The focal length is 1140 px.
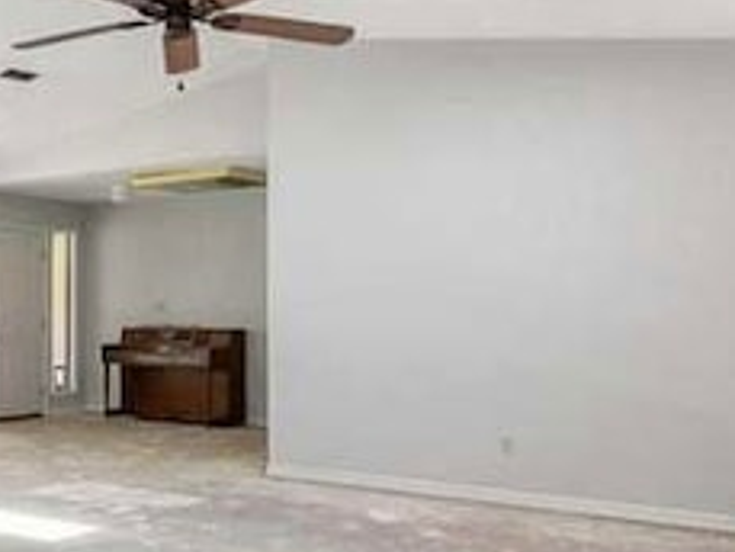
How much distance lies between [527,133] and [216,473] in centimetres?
293

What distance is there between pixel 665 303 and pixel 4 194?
250 inches

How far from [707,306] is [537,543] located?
1.60 metres

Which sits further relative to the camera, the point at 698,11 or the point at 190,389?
the point at 190,389

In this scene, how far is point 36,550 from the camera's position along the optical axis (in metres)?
4.96

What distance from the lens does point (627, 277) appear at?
260 inches

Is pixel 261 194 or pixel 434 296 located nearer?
pixel 434 296

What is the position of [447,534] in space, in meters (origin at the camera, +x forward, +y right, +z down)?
(5.87, 0.37, 1.28)

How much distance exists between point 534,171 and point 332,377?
1.75m

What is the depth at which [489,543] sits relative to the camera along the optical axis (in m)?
5.69

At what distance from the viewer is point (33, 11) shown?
6548 millimetres

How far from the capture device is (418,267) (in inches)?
279

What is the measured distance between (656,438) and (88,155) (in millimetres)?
5018

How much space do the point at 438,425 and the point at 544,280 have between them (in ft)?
3.46

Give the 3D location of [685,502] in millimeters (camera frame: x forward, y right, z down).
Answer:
(6450, 1592, 1178)

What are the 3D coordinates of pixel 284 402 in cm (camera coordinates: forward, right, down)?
(745, -56, 82)

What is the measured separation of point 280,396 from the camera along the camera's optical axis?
24.5 ft

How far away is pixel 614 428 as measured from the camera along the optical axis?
21.7 feet

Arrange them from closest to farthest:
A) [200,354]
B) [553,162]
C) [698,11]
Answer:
[698,11], [553,162], [200,354]

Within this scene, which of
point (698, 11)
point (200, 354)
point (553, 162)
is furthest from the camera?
point (200, 354)

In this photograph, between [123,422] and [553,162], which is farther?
[123,422]

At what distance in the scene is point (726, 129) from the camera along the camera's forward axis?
637 cm

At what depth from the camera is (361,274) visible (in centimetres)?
723
